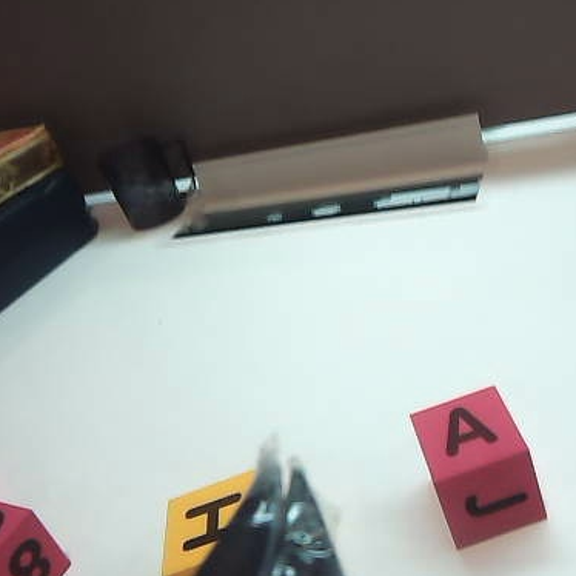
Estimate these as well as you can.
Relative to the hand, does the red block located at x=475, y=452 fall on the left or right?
right
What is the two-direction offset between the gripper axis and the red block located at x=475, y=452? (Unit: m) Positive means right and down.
[0.07, 0.20]
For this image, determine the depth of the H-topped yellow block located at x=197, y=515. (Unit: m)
0.37
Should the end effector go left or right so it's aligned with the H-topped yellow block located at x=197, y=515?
left
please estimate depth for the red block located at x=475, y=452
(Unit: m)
0.35
